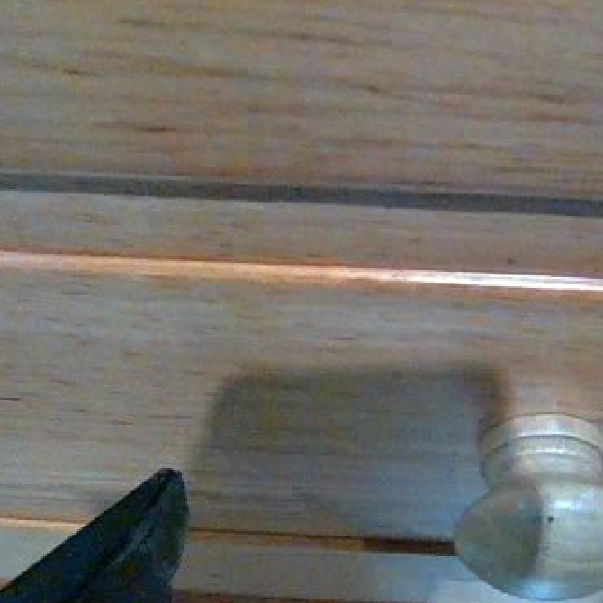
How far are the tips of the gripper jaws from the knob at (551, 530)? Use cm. ~1.7 cm
